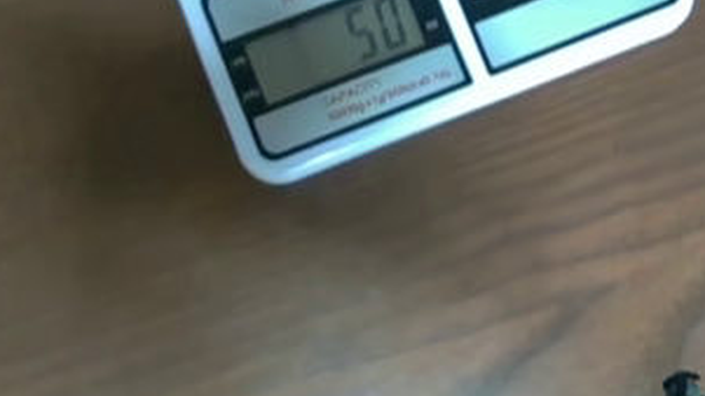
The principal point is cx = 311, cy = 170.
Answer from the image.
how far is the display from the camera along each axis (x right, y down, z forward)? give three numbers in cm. (1.4, -4.0, 22.7)
